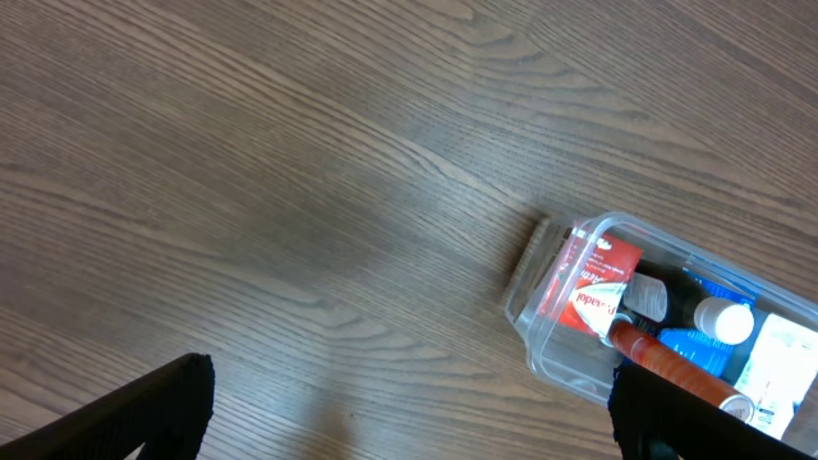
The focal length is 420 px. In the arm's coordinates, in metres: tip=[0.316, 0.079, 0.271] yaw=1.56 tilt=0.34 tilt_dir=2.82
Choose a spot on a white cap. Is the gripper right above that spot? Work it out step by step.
White cap: at (722, 317)
Going straight down, the gripper lands at: (375, 228)
Gap right in the picture: about 0.239 m
Gap up in the picture: about -0.049 m
Picture right, in the arm's axes = (cos(yaw), sin(yaw)) = (cos(1.56), sin(1.56)) = (0.011, 1.000)
Picture up, in the arm's axes = (-sin(yaw), cos(yaw)) = (-1.000, 0.011)
Move = gap right * picture right + gap up * picture up = 0.239 * (0.011, 1.000) + (-0.049) * (-1.000, 0.011) = (0.052, 0.238) m
Target = tip + move = (0.316, 0.079) + (0.052, 0.238) = (0.368, 0.317) m
Length of the move = sqrt(0.052^2 + 0.238^2) = 0.244 m
Lined up (within 0.02 m)? 0.244 >= 0.02, so no
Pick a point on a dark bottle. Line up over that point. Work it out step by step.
Dark bottle: at (666, 295)
Going straight down, the gripper lands at: (375, 228)
Gap right in the picture: about 0.232 m
Gap up in the picture: about -0.048 m
Picture right, in the arm's axes = (cos(yaw), sin(yaw)) = (cos(1.56), sin(1.56)) = (0.011, 1.000)
Picture up, in the arm's axes = (-sin(yaw), cos(yaw)) = (-1.000, 0.011)
Move = gap right * picture right + gap up * picture up = 0.232 * (0.011, 1.000) + (-0.048) * (-1.000, 0.011) = (0.051, 0.231) m
Target = tip + move = (0.316, 0.079) + (0.051, 0.231) = (0.367, 0.310) m
Length of the move = sqrt(0.051^2 + 0.231^2) = 0.237 m
Lined up before moving (within 0.02 m)? 0.237 >= 0.02, so no
